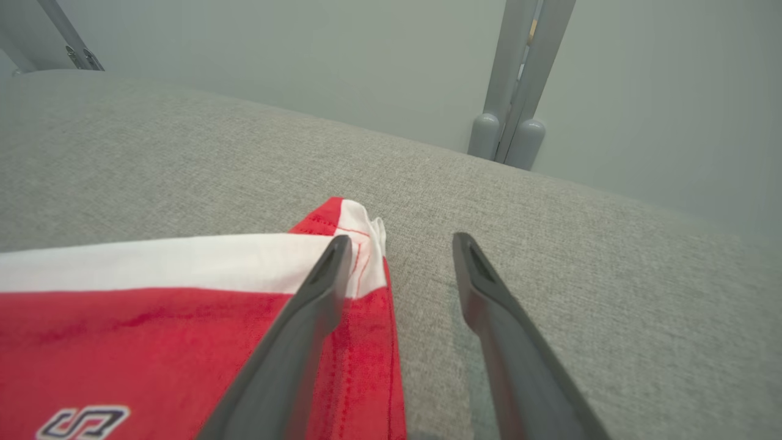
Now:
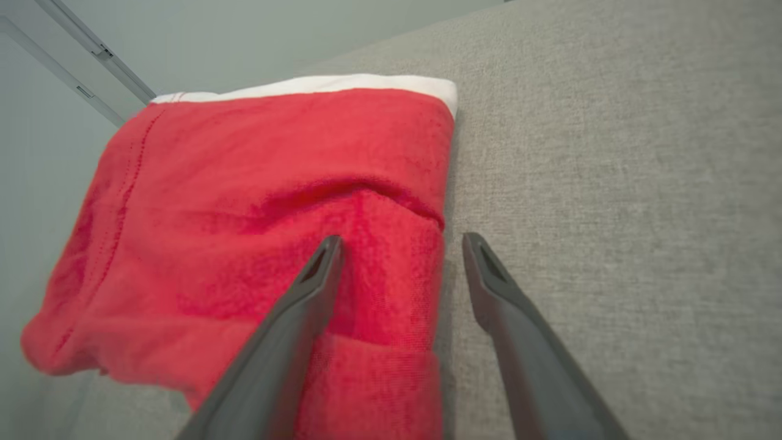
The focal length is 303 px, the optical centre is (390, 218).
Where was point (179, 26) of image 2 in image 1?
out of view
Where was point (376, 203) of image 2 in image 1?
moved
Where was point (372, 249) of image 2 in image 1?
moved
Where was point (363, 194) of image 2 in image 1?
moved
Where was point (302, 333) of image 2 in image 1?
on the gripper
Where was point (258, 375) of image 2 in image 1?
on the gripper
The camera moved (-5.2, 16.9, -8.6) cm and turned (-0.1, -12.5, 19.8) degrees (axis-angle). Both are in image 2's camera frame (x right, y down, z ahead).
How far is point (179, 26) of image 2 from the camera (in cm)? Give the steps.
In image 1: out of view, so can't triangulate
Depth ≈ 68.3 cm
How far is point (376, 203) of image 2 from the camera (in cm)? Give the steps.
In image 1: it moved, so can't triangulate
Depth ≈ 11.2 cm
